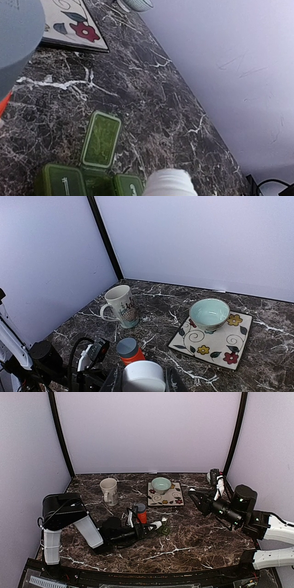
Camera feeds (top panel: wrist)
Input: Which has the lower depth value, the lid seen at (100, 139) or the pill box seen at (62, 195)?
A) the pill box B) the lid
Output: A
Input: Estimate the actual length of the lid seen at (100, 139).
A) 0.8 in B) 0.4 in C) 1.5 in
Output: C
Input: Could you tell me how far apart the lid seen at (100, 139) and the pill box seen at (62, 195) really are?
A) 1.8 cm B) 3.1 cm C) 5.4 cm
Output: C
